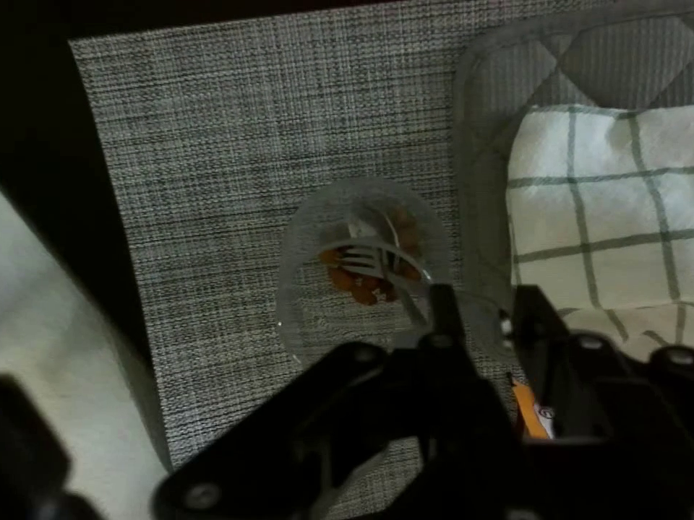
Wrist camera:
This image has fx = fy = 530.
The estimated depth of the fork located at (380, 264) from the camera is twenty-nine centimetres.
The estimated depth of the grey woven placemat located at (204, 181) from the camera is thirty-two centimetres.
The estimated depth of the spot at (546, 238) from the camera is twenty-six centimetres.
